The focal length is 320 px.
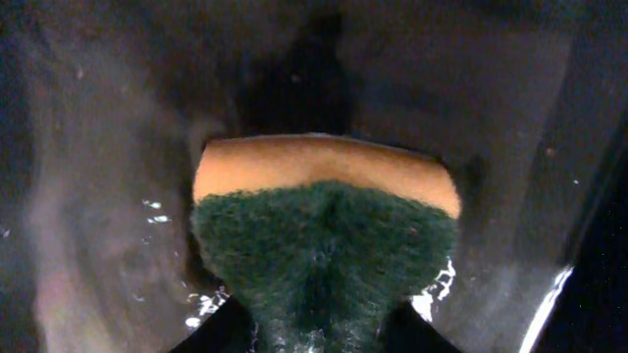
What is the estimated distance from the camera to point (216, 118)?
0.08m

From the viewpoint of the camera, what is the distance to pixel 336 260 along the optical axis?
72 mm

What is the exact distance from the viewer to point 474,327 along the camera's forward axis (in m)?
0.11

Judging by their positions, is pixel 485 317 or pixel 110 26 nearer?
pixel 110 26

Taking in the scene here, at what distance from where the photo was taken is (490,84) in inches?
3.23

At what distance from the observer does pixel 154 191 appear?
8.4 centimetres

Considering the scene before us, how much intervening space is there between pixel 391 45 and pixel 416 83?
0.038ft

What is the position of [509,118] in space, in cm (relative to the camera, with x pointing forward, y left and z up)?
(8.5, -5.2, 1.6)

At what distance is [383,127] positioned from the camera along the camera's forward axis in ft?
0.27

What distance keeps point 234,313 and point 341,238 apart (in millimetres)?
28

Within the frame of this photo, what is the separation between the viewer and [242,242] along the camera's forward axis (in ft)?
0.22

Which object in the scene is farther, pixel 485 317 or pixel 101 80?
pixel 485 317

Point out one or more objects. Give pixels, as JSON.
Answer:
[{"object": "green-and-yellow sponge", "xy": [324, 235]}]

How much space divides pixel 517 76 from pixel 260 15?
0.07 metres

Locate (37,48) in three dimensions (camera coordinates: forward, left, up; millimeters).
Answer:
(72, 64, 29)

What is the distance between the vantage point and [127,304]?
0.10 meters

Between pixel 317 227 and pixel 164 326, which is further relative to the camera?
pixel 164 326

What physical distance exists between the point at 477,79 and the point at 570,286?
0.257ft
